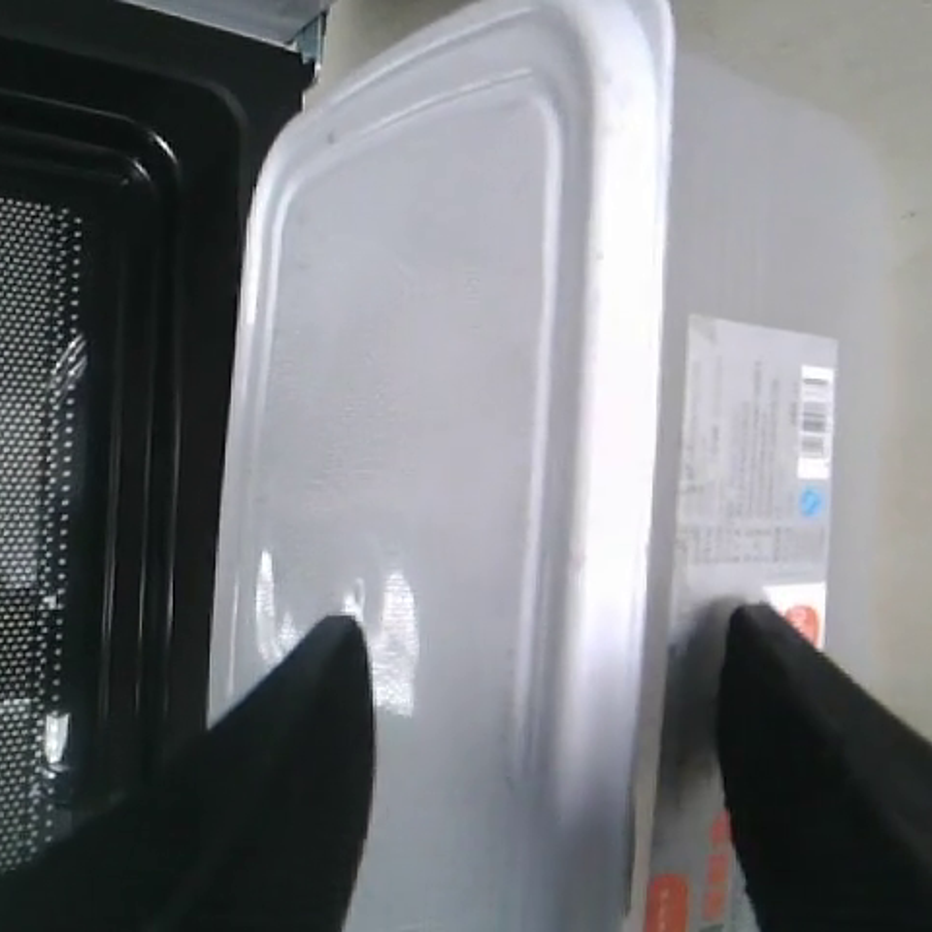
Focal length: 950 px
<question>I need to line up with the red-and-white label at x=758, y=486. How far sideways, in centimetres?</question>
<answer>right 2.9 cm</answer>
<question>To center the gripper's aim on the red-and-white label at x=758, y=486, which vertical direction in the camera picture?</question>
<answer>up</answer>
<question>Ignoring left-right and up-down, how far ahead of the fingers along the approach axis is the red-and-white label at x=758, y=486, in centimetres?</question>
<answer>2.1 cm</answer>
